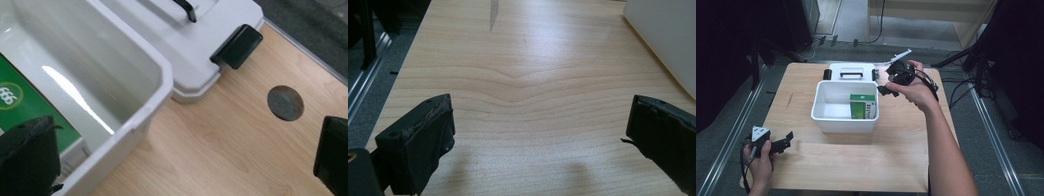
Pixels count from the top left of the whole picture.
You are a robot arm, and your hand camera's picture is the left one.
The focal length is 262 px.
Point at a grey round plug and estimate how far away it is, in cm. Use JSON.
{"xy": [284, 104], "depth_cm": 33.0}
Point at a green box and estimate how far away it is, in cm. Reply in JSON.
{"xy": [0, 94], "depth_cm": 14.3}
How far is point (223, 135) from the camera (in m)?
0.30
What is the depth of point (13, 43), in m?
0.31
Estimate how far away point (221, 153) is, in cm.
29.7
